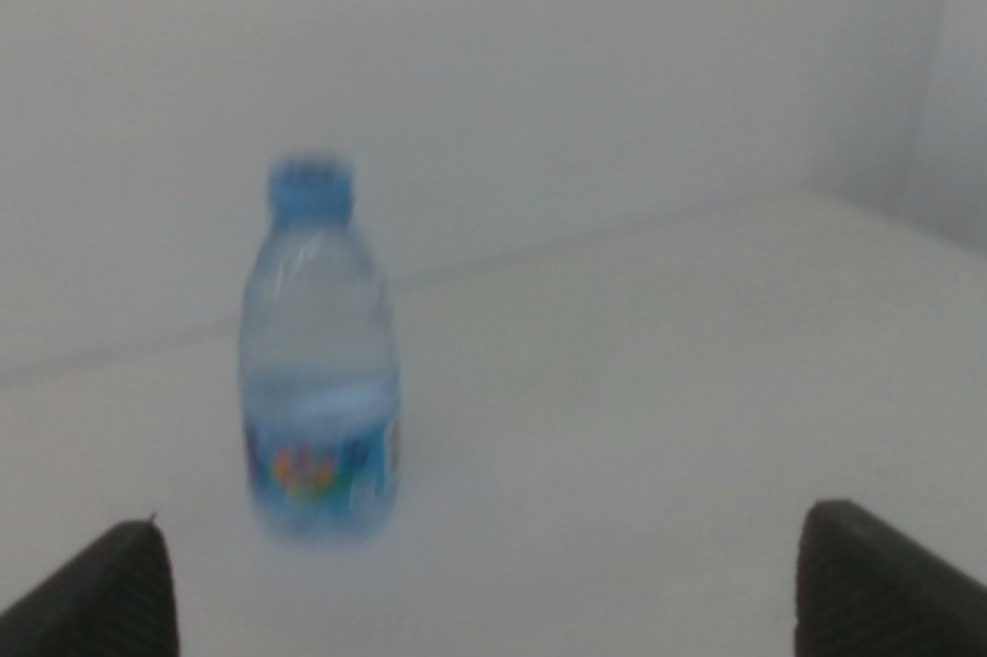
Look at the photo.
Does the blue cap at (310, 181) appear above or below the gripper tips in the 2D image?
Above.
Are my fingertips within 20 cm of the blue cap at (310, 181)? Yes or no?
No.
